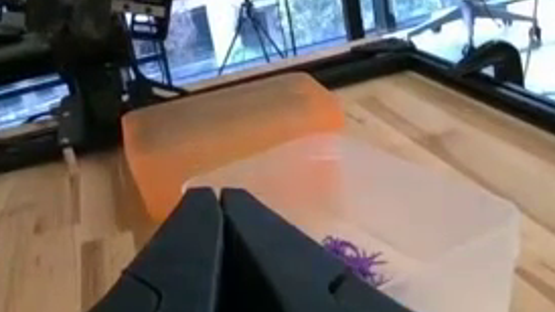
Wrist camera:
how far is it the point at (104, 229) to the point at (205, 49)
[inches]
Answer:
122.7 in
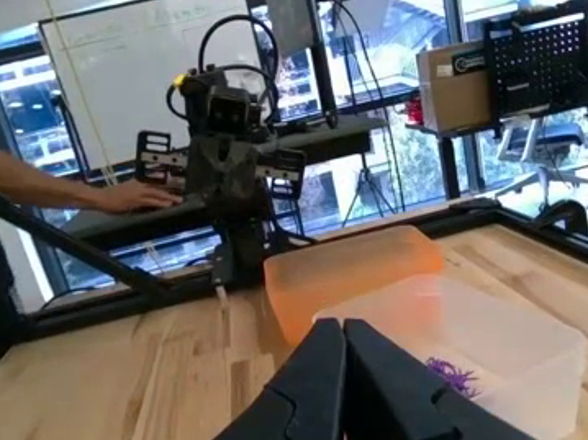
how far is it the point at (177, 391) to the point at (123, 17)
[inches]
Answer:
121.0 in
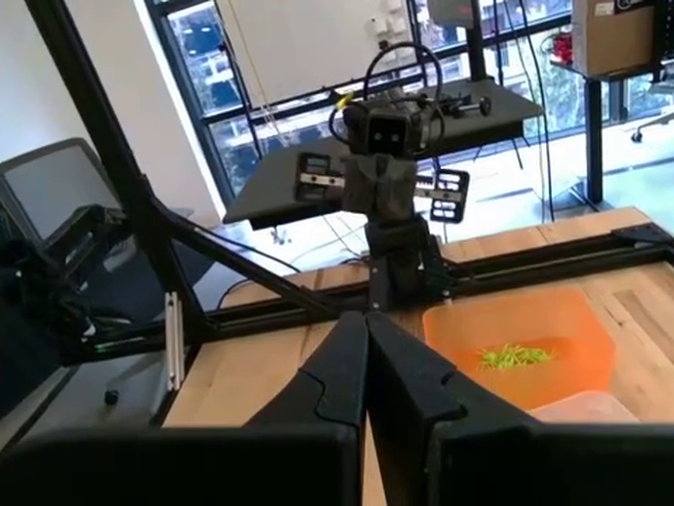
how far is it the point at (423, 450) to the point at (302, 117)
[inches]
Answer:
131.1 in
